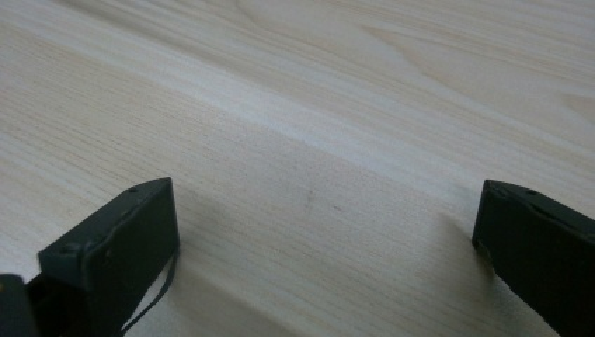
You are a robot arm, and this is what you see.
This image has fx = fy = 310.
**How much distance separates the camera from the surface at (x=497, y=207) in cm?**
About 8 cm from the camera.

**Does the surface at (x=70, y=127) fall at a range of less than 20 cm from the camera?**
Yes.

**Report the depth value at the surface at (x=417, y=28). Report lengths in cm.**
It's about 14 cm away.

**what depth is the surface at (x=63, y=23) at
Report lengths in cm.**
It's about 15 cm away.

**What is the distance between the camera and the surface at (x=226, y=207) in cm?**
About 10 cm.

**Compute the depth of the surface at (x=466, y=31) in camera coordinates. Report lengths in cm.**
Around 14 cm.

